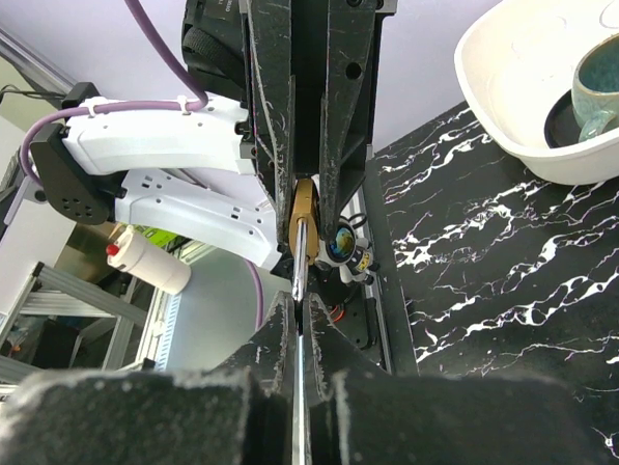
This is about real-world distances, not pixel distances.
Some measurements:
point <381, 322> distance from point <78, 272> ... 262 cm
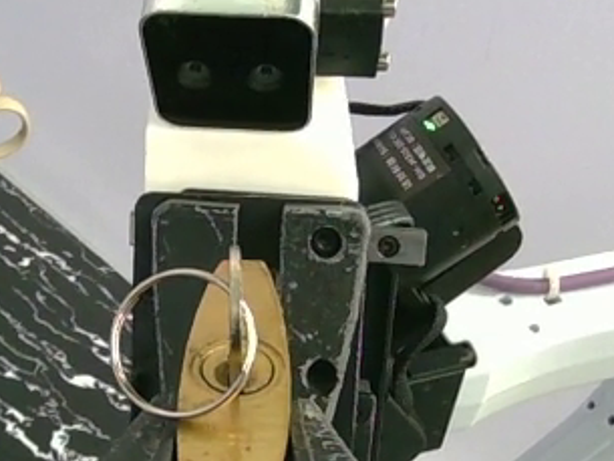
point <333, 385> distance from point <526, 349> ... 19 cm
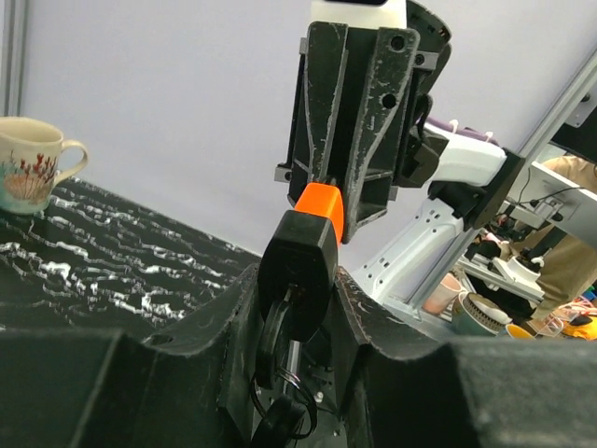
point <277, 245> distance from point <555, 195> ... 104 cm
